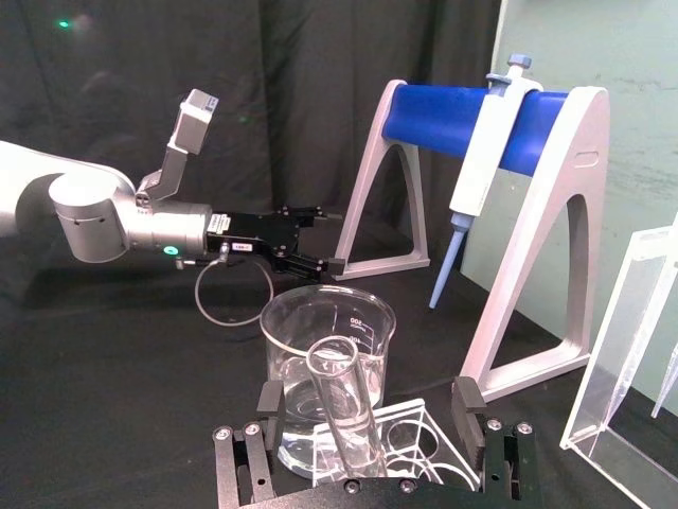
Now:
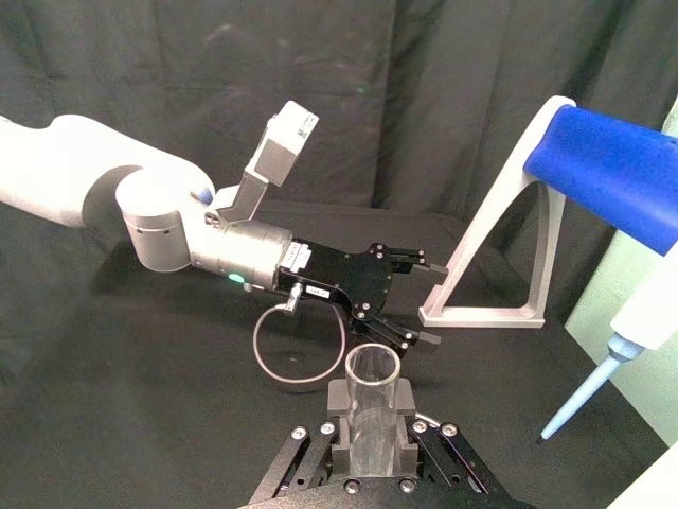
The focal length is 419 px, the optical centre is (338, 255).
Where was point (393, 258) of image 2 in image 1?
[297, 214]
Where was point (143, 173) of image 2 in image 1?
[68, 176]
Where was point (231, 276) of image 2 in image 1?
[166, 249]
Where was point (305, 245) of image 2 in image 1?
[224, 215]
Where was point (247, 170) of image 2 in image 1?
[169, 145]
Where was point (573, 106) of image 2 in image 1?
[405, 84]
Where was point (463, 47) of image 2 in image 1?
[323, 62]
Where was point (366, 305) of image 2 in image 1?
[283, 247]
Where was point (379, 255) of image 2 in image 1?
[286, 213]
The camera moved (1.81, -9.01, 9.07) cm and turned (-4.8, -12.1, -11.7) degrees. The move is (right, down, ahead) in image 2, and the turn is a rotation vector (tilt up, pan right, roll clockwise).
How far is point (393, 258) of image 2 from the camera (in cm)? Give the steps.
In image 1: (297, 214)
Lens distortion: small
With the camera's turn undone = (297, 214) rotated by (4.8, 12.1, 11.7) degrees = (398, 180)
Shift in y = 180 - 258 = -78 px
Pixels from centre = 180 - 255 = -75 px
Depth = (focal length · move down - pixels from centre · move ahead) / shift = (419 · (-9.01) - (-75) · 9.07) / (-78) = (-3775.19 - (-680.25)) / (-78) = -3094.94 / (-78) = 39.7 cm
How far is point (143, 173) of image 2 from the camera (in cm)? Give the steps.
In image 1: (68, 176)
Lens distortion: small
With the camera's turn undone = (68, 176) rotated by (4.8, 12.1, 11.7) degrees = (197, 108)
Shift in y = 108 - 173 = -65 px
Pixels from centre = 108 - 255 = -147 px
Depth = (focal length · move down - pixels from centre · move ahead) / shift = (419 · (-9.01) - (-147) · 9.07) / (-65) = (-3775.19 - (-1333.29)) / (-65) = -2441.9 / (-65) = 37.6 cm
